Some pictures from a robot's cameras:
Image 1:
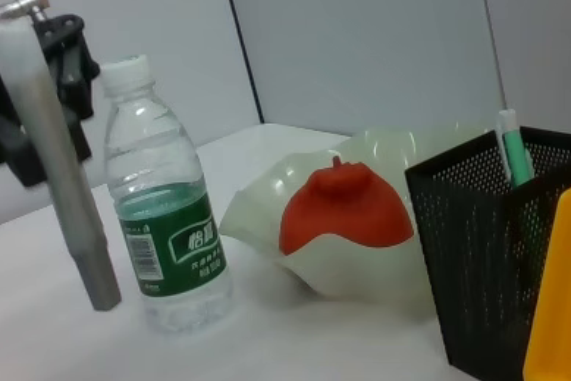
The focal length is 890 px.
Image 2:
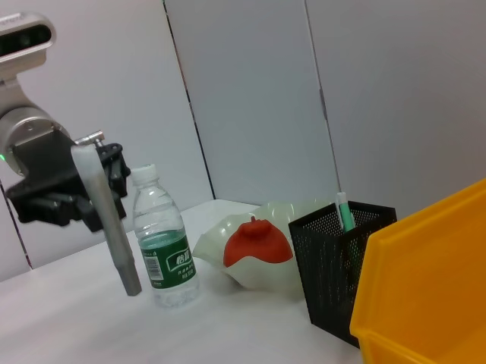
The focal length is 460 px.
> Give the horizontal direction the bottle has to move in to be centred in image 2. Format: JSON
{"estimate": "right"}
